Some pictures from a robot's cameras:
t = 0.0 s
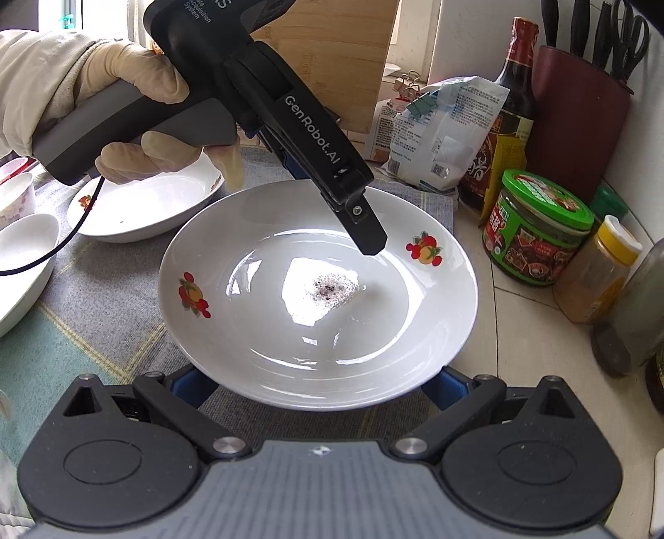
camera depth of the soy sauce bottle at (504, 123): 25.2 centimeters
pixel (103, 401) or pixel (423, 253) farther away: Pixel (423, 253)
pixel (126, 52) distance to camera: 9.7 centimeters
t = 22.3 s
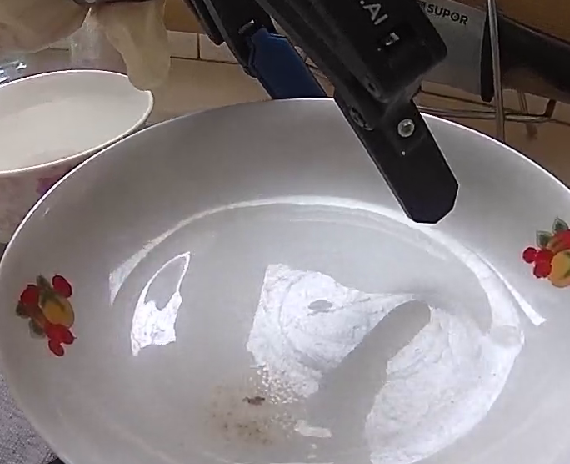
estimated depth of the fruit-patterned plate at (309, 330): 17.0 centimeters
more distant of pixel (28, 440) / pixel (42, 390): Pixel (28, 440)
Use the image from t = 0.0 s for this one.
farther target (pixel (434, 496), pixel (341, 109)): Pixel (341, 109)
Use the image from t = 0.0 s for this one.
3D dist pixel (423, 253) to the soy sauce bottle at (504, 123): 20.8 centimeters
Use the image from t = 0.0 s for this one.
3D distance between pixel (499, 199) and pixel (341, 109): 21.1 centimeters
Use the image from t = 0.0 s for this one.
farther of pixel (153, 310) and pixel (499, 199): Pixel (499, 199)
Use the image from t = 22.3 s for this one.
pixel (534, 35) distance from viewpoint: 28.9 centimeters
